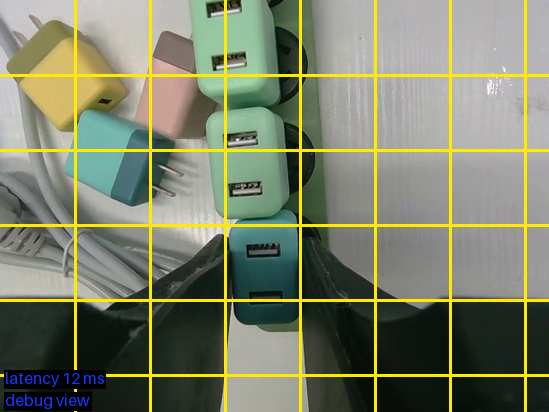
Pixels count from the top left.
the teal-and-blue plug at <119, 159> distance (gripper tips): 3.7 inches
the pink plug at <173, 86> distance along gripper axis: 2.4 inches
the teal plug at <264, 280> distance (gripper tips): 1.1 inches
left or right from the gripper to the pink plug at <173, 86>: left
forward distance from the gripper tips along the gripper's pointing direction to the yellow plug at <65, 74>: 3.2 inches
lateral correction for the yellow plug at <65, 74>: left
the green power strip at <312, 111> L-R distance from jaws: 0.9 inches right
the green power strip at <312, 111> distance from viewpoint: 6.5 inches
